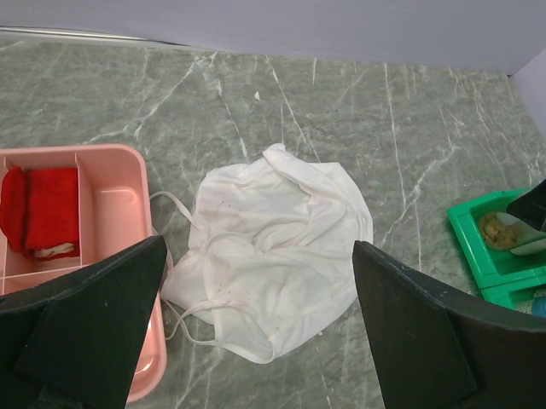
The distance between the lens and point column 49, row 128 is 41.3 centimetres.
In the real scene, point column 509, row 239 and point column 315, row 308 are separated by 29.5 centimetres, point to point.
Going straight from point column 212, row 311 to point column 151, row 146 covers 22.9 centimetres.
